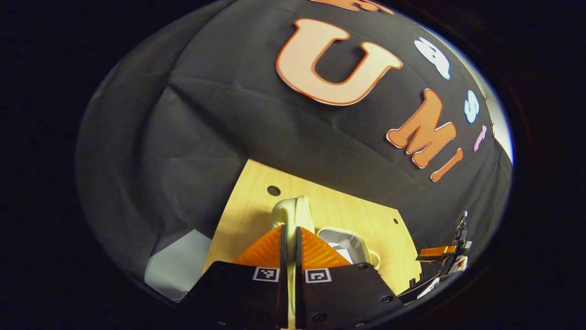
the spot at (251, 140) depth from viewpoint (centimeters)	55
depth at the spot at (227, 84) (centimeters)	37
nearer to lens (the spot at (190, 169) / the spot at (276, 107))	spot at (276, 107)
the spot at (170, 165) → the spot at (393, 253) length (centimeters)	120
the spot at (390, 197) range from camera (centimeters)	74
depth reading for the spot at (393, 253) (centimeters)	50
